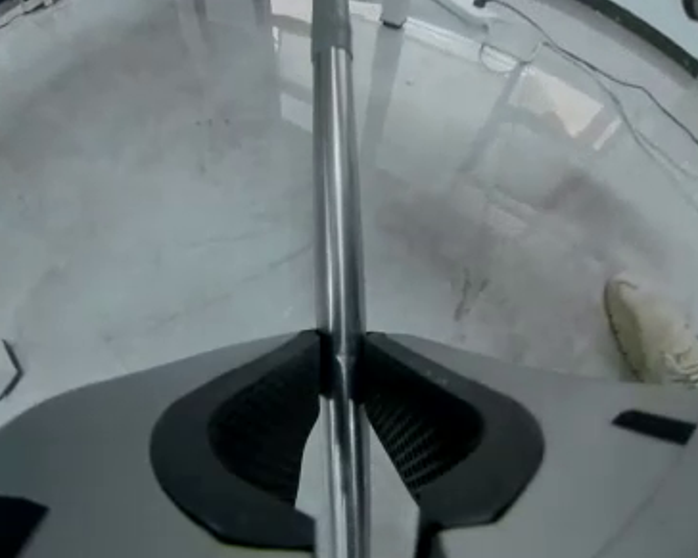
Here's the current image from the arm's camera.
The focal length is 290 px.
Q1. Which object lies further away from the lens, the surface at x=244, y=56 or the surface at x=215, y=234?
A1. Farther: the surface at x=244, y=56

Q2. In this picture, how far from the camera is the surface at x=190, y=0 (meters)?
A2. 0.493 m from the camera.

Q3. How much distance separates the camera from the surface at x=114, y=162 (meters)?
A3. 0.316 m or so.

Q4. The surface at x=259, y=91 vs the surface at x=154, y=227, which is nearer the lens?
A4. the surface at x=154, y=227

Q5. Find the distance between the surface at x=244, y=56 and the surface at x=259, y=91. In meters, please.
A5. The distance is about 0.126 m.

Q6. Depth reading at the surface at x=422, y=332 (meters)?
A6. It's about 0.293 m away.

